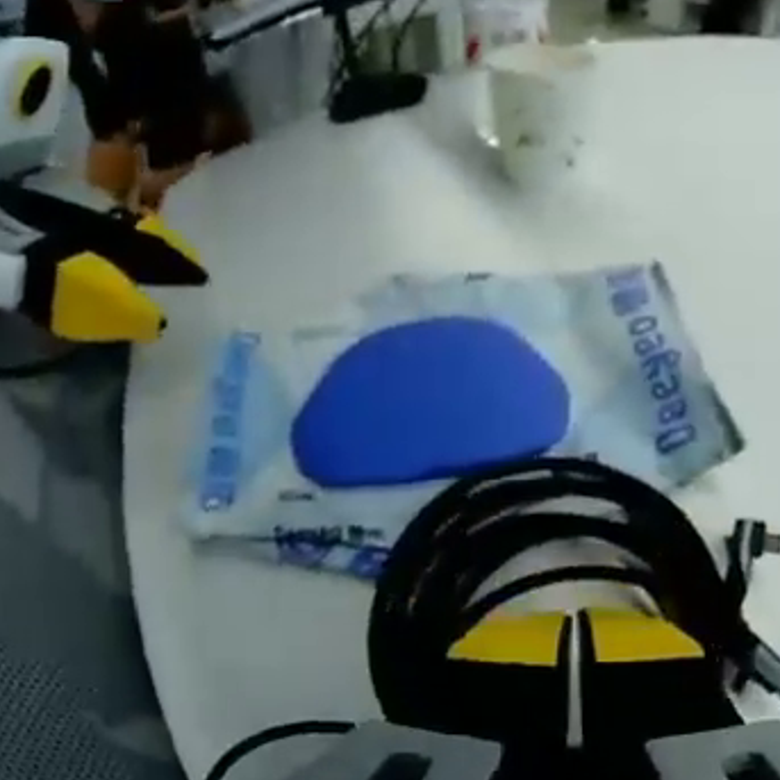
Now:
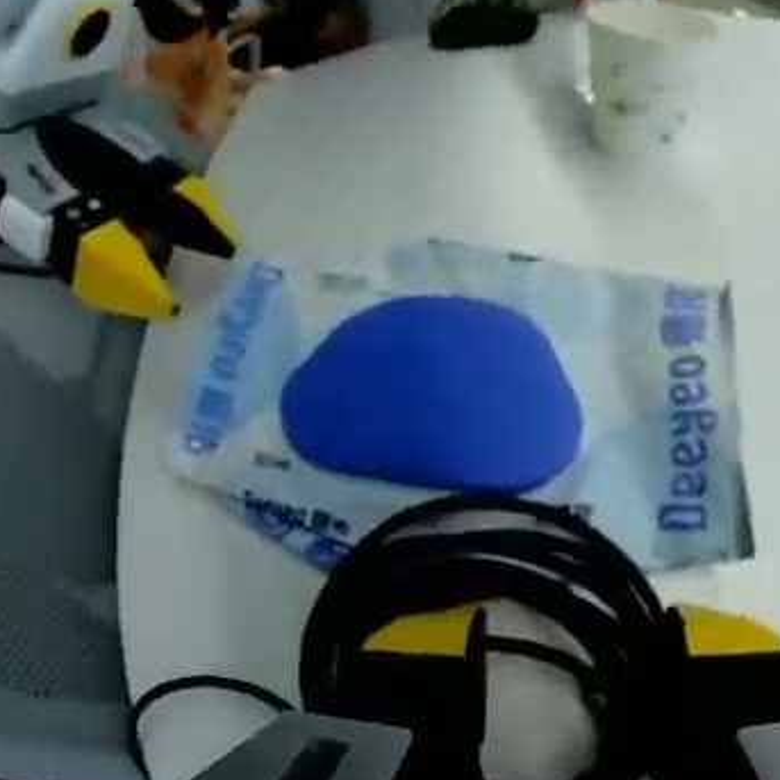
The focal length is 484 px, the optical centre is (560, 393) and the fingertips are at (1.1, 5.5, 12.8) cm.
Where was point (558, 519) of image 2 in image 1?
[573, 466]
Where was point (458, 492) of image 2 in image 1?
[476, 472]
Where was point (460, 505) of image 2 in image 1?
[484, 479]
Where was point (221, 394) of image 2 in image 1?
[228, 451]
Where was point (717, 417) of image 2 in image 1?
[679, 354]
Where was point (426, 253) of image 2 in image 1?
[390, 288]
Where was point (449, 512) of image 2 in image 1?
[476, 488]
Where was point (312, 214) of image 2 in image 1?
[268, 284]
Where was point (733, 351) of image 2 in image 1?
[676, 305]
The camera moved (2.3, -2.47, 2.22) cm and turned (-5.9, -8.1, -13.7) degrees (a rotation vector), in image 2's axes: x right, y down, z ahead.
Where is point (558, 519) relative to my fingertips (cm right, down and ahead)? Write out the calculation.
Match in image 1: (573, 466)
Lens distortion: small
With the camera's turn undone = (573, 466) rotated by (5.9, 8.1, 13.7) degrees = (629, 426)
Disparity in y = 426 − 519 = -93 px
Pixels from centre = 426 − 393 = 33 px
Depth = (focal length × move down − pixels from centre × move ahead) / disparity = (484 × (-2.47) − 33 × 2.22) / (-93) = (-1195.48 − 73.26) / (-93) = -1268.74 / (-93) = 13.6 cm
Right of the camera = (x − centre x) × depth / focal length = (558 − 560) × 13.6 / 484 = -0.1 cm
Down from the camera = (y − centre y) × depth / focal length = (519 − 393) × 13.6 / 484 = 3.5 cm
Offset = (right, down, depth) − fingertips = (-0.1, 3.5, 13.6) − (1.1, 5.5, 12.8) = (-1.2, -2.0, 0.8) cm
Between the fingers? no
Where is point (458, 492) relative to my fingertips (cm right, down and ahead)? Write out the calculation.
Match in image 1: (476, 472)
Lens distortion: small
With the camera's turn undone = (476, 472) rotated by (5.9, 8.1, 13.7) degrees = (535, 408)
Disparity in y = 408 − 492 = -84 px
Pixels from centre = 408 − 393 = 15 px
Depth = (focal length × move down − pixels from centre × move ahead) / disparity = (484 × (-2.47) − 15 × 2.22) / (-84) = (-1195.48 − 33.3) / (-84) = -1228.78 / (-84) = 14.6 cm
Right of the camera ≈ -3.2 cm
Down from the camera ≈ 3.1 cm
Offset = (right, down, depth) − fingertips = (-3.2, 3.1, 14.6) − (1.1, 5.5, 12.8) = (-4.3, -2.4, 1.8) cm
Between the fingers? no
